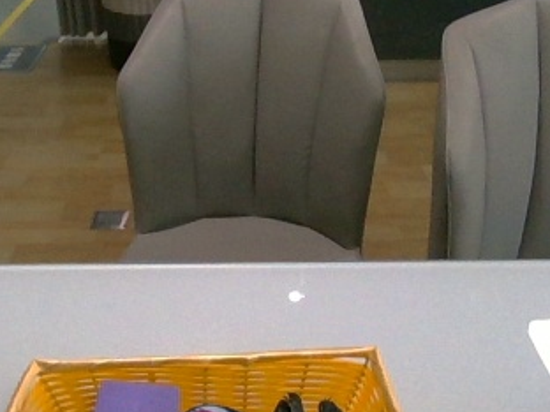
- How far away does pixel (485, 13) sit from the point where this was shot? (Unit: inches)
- ~44.1 inches
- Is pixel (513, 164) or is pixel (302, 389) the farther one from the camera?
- Pixel (513, 164)
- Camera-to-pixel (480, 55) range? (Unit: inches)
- ~42.7 inches
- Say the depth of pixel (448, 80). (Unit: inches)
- ~42.3 inches
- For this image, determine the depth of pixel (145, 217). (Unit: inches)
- ~50.7 inches
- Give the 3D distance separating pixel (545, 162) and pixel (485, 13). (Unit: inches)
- ~10.2 inches
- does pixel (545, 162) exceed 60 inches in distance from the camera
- Nope
